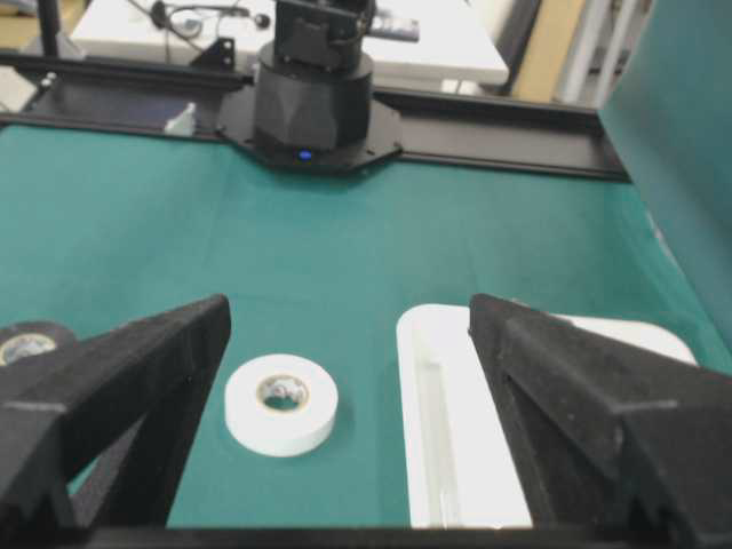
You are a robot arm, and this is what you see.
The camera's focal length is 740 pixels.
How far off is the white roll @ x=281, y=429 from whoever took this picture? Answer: 46.7 cm
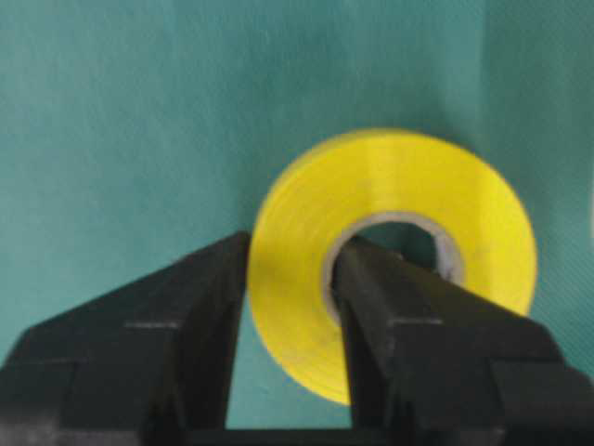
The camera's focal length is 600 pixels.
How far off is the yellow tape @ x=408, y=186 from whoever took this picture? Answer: 13.9 cm
